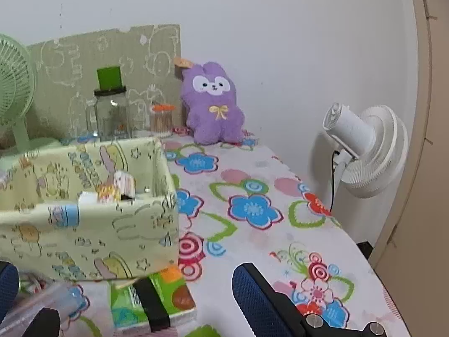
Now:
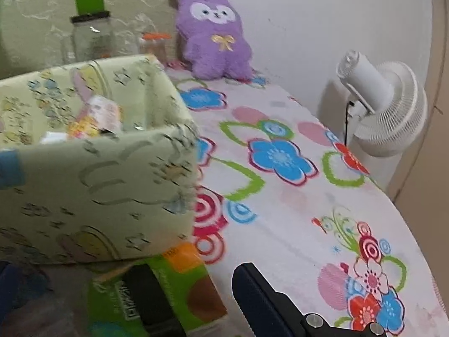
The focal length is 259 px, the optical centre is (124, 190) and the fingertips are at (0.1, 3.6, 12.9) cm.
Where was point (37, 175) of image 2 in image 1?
[87, 220]
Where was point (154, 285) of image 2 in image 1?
[151, 289]
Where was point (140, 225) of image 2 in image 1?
[144, 253]
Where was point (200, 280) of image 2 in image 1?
[180, 288]
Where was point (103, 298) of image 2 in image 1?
[120, 295]
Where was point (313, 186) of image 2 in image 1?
[276, 229]
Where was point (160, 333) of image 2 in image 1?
[154, 318]
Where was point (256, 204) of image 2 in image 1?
[227, 243]
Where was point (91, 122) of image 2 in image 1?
[115, 189]
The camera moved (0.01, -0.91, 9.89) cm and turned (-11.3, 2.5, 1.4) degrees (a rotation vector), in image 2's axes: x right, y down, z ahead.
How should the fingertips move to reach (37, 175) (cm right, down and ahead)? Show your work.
In image 1: (87, 220)
Lens distortion: small
Corrected for the turn = (87, 220) rotated by (11.3, -2.5, -1.4) degrees = (76, 170)
Parallax in x = 76 − 37 = 39 px
Pixels from centre = 76 − 124 = -48 px
Depth = (focal length × move right − pixels from centre × move ahead) ÷ parallax = (259 × 0.01 − (-48) × 9.89) ÷ 39 = (2.59 − (-474.72)) ÷ 39 = 477.31 ÷ 39 = 12.2 cm
Right of the camera ≈ -4.3 cm
Down from the camera ≈ -0.8 cm
Offset = (right, down, depth) − fingertips = (-4.3, -0.8, 12.2) − (0.1, 3.6, 12.9) = (-4.4, -4.4, -0.7) cm
Between the fingers? no
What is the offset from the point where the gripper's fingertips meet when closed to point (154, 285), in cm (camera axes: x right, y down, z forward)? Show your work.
In image 1: (151, 289)
Lens distortion: small
Corrected for the turn = (151, 289) rotated by (11.3, -2.5, -1.4) degrees = (140, 233)
Parallax in y = 233 − 285 = -52 px
Pixels from centre = 233 − 190 = 43 px
Depth = (focal length × move down − pixels from centre × move ahead) ÷ parallax = (259 × (-0.91) − 43 × 9.89) ÷ (-52) = (-235.69 − 425.27) ÷ (-52) = -660.96 ÷ (-52) = 12.7 cm
Right of the camera ≈ 1.5 cm
Down from the camera ≈ 4.9 cm
Offset = (right, down, depth) − fingertips = (1.5, 4.9, 12.7) − (0.1, 3.6, 12.9) = (1.4, 1.3, -0.2) cm
Between the fingers? maybe
